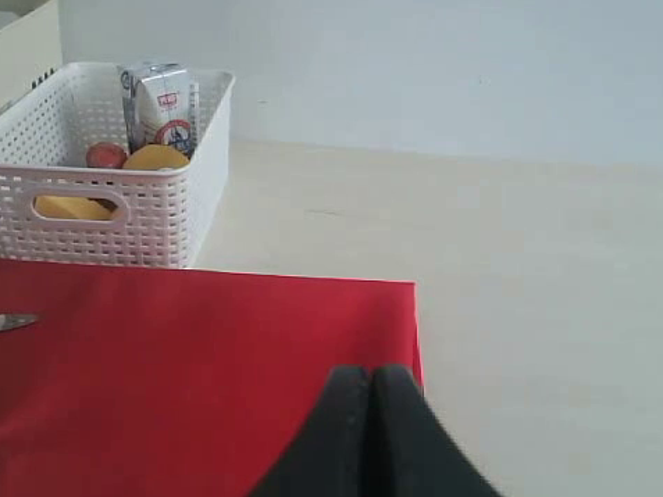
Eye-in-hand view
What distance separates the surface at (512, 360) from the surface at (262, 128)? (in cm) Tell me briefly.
My estimate is 38.4 cm.
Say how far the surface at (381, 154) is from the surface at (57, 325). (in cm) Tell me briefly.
That's roughly 36.5 cm.
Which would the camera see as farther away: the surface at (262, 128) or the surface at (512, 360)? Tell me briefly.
The surface at (262, 128) is the more distant one.
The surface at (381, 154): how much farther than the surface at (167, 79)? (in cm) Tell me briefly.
Roughly 13.0 cm farther from the camera.
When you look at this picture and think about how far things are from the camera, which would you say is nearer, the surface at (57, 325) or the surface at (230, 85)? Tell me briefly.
The surface at (57, 325), by the look of it.
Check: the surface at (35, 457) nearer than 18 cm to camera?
no
